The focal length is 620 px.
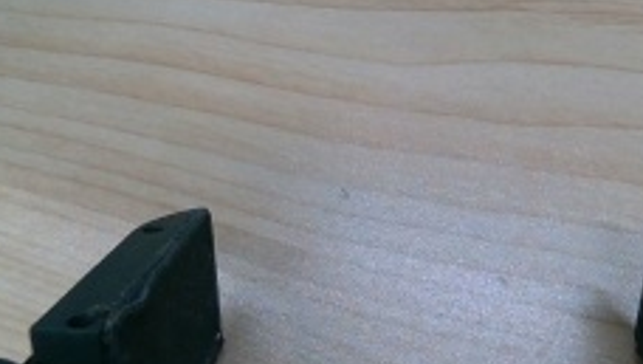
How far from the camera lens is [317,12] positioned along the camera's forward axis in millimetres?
145

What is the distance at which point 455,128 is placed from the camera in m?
0.12

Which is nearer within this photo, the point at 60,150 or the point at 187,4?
the point at 60,150

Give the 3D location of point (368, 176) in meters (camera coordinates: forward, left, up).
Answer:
(0.120, -0.009, 0.001)

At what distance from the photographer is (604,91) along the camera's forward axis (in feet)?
0.42

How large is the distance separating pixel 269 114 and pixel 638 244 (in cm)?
7.7

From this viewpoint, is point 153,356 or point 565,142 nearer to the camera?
point 153,356

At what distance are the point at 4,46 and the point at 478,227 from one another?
4.37 inches

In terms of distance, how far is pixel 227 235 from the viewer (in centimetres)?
11.5

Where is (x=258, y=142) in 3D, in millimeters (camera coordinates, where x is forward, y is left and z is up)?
(126, 12, 8)

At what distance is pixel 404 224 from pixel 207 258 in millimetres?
41

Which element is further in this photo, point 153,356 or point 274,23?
point 274,23

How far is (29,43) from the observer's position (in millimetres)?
145

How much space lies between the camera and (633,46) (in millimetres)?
133

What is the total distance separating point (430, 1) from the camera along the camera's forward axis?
145mm

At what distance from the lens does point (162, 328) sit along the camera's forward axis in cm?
7.3

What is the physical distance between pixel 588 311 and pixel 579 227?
1.7cm

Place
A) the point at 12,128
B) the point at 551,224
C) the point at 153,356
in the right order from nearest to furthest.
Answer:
the point at 153,356 < the point at 551,224 < the point at 12,128

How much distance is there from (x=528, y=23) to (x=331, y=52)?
0.04m

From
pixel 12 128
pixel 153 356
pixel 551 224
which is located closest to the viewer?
pixel 153 356

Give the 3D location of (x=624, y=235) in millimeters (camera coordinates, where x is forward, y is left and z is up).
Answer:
(108, -56, -10)

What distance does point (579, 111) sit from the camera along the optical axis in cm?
12.4
